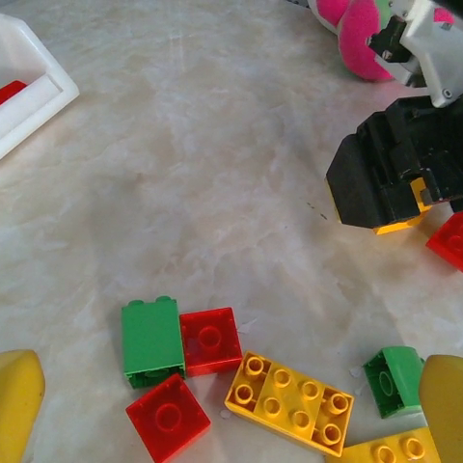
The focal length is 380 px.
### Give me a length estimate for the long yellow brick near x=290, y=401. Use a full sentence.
The physical length of the long yellow brick near x=290, y=401 comes to roughly 6.3 cm.

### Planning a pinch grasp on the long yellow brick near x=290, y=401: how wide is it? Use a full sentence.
The width across the long yellow brick near x=290, y=401 works out to 3.2 cm.

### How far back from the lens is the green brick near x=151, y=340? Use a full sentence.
The camera sees the green brick near x=151, y=340 at a depth of 20.4 cm.

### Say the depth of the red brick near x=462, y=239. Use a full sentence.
The picture puts the red brick near x=462, y=239 at a depth of 26.8 cm.

